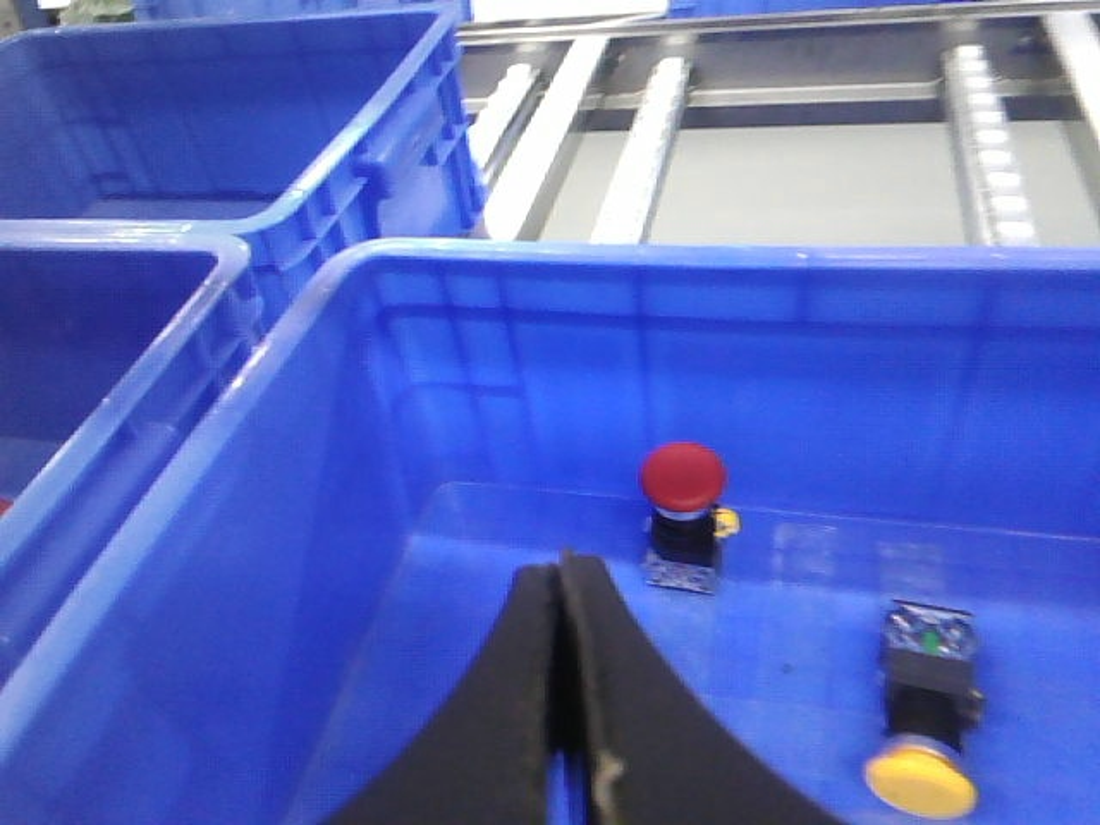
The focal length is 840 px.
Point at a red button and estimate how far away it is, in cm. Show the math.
Position in the image: (681, 471)
Endpoints: (641, 476), (726, 476)
Apparent span = 726 - 641 = 85 px
Real span ~ 3.6 cm
Distance = focal length * real span / apparent span = 840 * 3.6 / 85 = 35.6 cm
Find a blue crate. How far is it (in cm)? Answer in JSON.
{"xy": [444, 421], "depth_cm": 44.6}
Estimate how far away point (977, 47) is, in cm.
83.8
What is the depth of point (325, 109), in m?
0.696
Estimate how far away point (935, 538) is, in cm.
40.9
